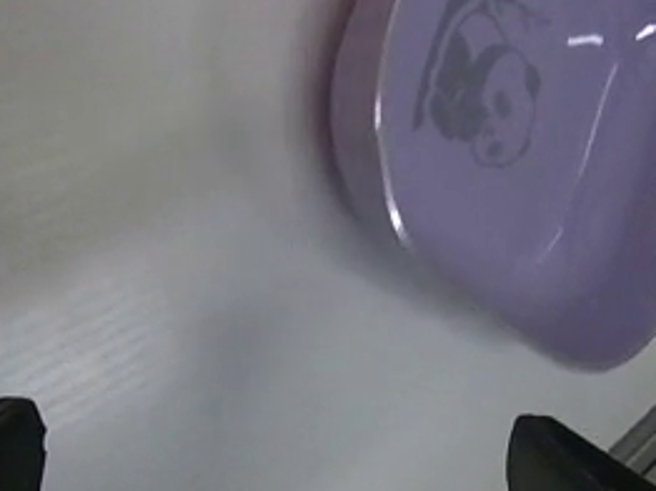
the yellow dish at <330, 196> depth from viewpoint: No yellow dish visible.
